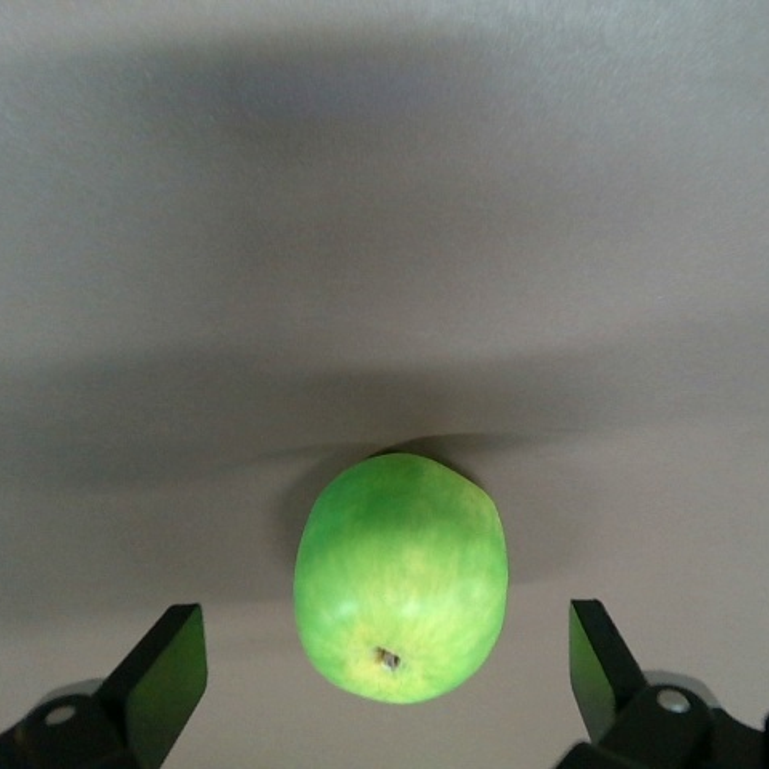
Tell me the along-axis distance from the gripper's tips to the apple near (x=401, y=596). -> 0.029 meters.
